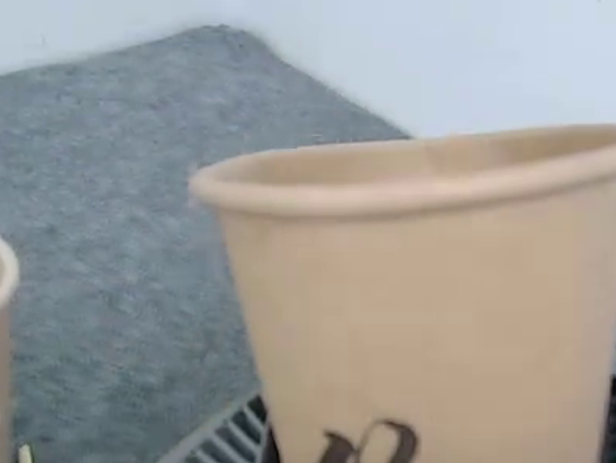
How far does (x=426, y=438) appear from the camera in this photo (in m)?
0.082

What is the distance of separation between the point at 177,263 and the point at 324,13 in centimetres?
30.7

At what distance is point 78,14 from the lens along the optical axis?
55.7 centimetres

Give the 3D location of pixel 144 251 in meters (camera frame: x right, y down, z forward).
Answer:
(-0.095, 0.012, 0.421)

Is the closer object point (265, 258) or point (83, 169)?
point (265, 258)

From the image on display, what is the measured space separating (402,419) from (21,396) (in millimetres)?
286

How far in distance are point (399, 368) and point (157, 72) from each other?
0.543 metres

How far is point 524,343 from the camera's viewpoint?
0.077 m

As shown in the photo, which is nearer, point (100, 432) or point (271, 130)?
point (100, 432)

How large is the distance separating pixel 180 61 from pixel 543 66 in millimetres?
294

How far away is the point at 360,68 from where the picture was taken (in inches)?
24.69

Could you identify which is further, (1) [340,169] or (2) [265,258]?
(1) [340,169]

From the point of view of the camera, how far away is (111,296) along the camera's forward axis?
1.267 feet

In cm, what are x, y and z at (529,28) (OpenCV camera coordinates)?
(16.4, -15.0, 52.3)

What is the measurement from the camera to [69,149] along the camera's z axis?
1.575 feet

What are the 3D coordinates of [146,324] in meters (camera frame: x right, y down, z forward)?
(-0.084, 0.049, 0.376)

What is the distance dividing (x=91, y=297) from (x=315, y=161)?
29.0 cm

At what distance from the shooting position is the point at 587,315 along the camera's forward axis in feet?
0.262

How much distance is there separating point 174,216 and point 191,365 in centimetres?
12.1

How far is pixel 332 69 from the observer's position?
0.646 m

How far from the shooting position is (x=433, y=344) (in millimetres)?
77

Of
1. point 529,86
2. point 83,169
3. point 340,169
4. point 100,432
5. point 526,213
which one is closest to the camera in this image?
point 526,213

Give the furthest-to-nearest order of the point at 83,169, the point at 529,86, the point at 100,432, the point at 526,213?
the point at 529,86 > the point at 83,169 > the point at 100,432 > the point at 526,213
